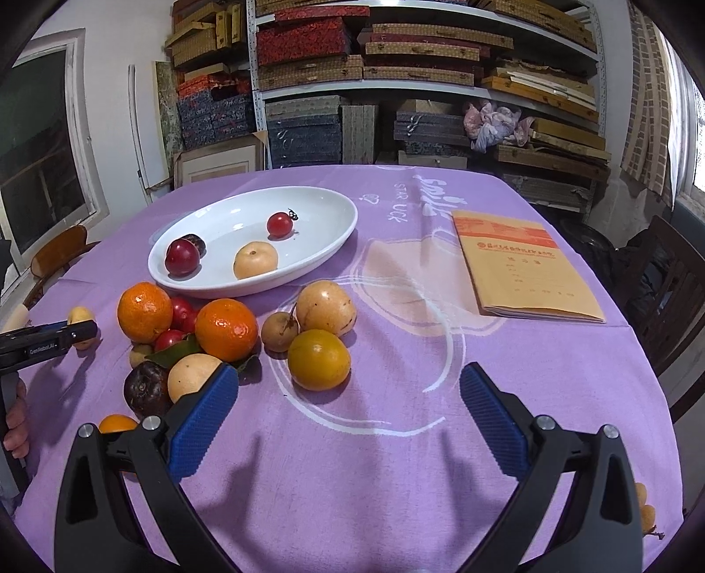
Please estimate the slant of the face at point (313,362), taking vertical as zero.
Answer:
About 51°
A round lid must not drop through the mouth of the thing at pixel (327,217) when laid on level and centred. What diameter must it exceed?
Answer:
About 24.7 cm
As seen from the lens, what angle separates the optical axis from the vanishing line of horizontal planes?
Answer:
About 38°
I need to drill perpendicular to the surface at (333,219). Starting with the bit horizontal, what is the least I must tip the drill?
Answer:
About 57°
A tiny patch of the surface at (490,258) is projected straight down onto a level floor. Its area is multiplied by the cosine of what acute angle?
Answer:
About 3°
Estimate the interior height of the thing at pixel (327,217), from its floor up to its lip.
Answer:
About 2.9 cm
